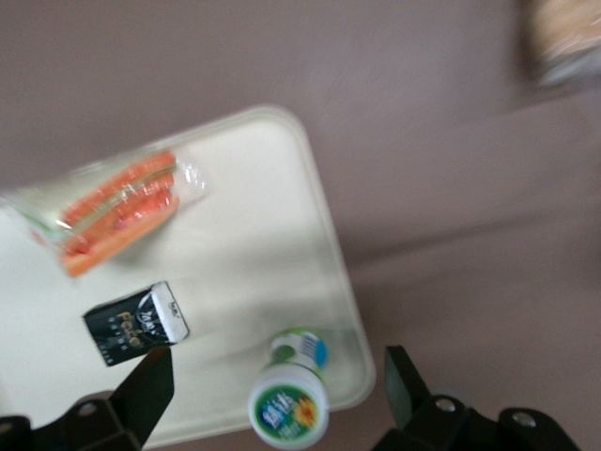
Depth estimate for the spot at pixel (x=389, y=122), please.
=> Roughly 0.291 m
Find the distance between the spot at pixel (x=102, y=206) and the camera.
=> Roughly 0.244 m
Find the depth of the spot at pixel (x=35, y=96).
=> Roughly 0.315 m
Tell me how far into the scene the spot at pixel (x=254, y=221) sits, measured from the camera.
=> Roughly 0.312 m
distance from camera to the spot at pixel (x=488, y=121)?
=> Roughly 0.284 m
From this vantage point, how far off is the spot at pixel (x=103, y=35)?
=> Roughly 0.301 m
